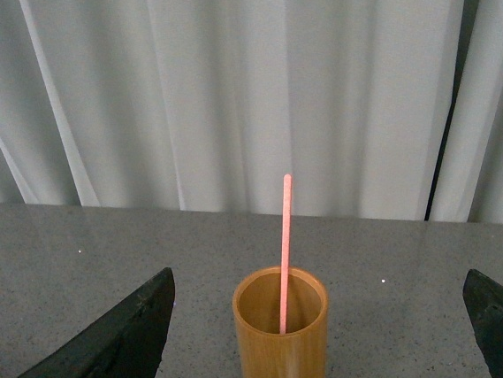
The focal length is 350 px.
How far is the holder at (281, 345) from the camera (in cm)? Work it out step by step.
True size: about 7.3 cm
Edge pixels: (237, 336), (326, 336)
Size in pixels = 326 - 237 = 89 px
Distance = focal length * true size / size in pixels = 350 * 7.3 / 89 = 28.7 cm
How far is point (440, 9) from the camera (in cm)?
46.6
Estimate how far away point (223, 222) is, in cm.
63.9
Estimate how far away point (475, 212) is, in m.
0.653
